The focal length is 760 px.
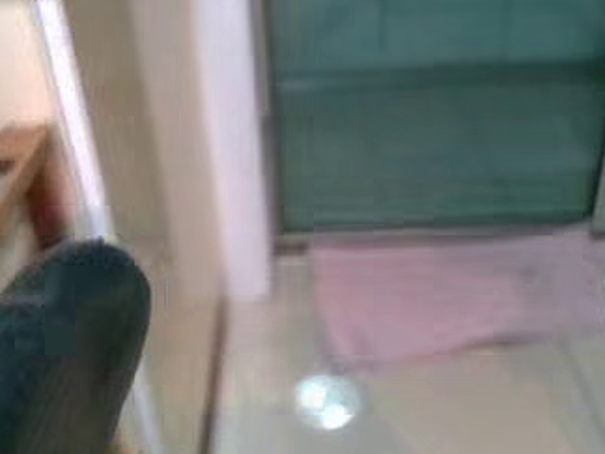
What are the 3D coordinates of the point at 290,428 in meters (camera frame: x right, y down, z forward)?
(-0.016, 0.275, 1.033)

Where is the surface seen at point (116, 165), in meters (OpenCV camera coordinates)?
(-0.156, -0.051, 0.638)

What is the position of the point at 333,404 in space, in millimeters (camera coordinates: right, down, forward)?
(43, 249, 1060)

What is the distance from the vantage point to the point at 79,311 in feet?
0.260

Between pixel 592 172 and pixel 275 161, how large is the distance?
555 millimetres

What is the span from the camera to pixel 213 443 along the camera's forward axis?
102.2 cm

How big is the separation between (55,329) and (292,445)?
3.207ft

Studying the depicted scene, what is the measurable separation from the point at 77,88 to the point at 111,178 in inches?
3.75

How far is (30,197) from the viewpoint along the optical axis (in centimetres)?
53.6

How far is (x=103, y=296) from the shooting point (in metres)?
0.086

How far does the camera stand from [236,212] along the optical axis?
1.134 metres

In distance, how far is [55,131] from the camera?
0.535 m

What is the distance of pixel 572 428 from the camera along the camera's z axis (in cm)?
99.8

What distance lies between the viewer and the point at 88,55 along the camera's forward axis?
22.39 inches

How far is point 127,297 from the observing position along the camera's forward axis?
0.094 metres

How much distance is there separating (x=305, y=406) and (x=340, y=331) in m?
0.155
